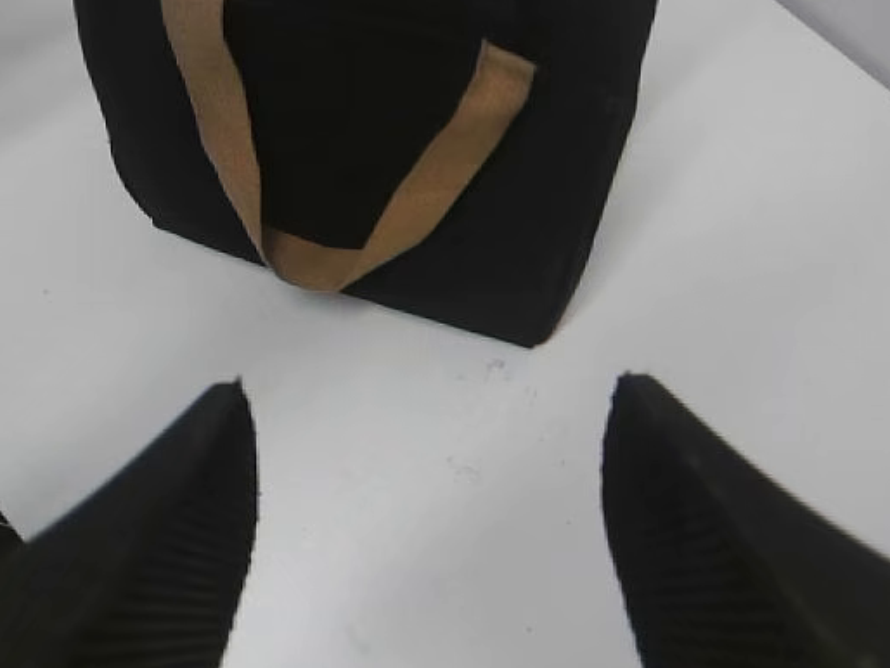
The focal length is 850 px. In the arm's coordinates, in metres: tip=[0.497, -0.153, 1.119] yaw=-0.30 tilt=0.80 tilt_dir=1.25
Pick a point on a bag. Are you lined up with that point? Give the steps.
Bag: at (369, 96)
Spot straight below the gripper: (409, 559)
Offset right in the picture ≈ -0.019 m
Offset up in the picture ≈ 0.178 m
Picture right, in the arm's axes = (cos(yaw), sin(yaw)) = (cos(-0.30), sin(-0.30)) = (0.955, -0.296)
Picture up, in the arm's axes = (-sin(yaw), cos(yaw)) = (0.296, 0.955)
Move = offset right * picture right + offset up * picture up = -0.019 * (0.955, -0.296) + 0.178 * (0.296, 0.955) = (0.035, 0.176) m
New position = tip + move = (0.497, -0.153) + (0.035, 0.176) = (0.532, 0.023) m
Distance to move = sqrt(0.035^2 + 0.176^2) = 0.179 m
Lined up (within 0.02 m)? 0.179 >= 0.02, so no
